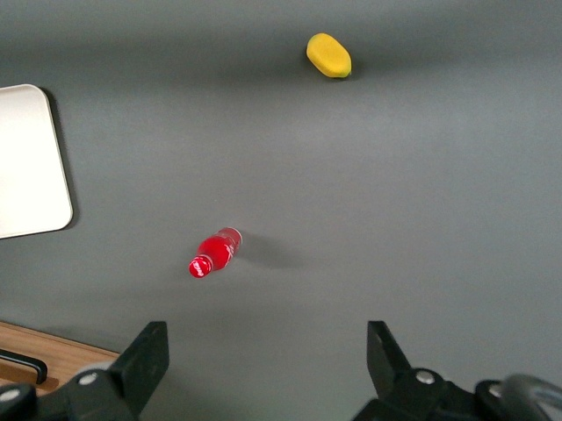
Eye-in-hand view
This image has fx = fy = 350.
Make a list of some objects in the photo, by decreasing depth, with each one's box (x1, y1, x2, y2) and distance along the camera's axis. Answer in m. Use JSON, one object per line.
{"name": "yellow mango", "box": [306, 33, 351, 78], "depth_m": 0.531}
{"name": "red soda bottle", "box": [189, 227, 242, 278], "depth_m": 0.493}

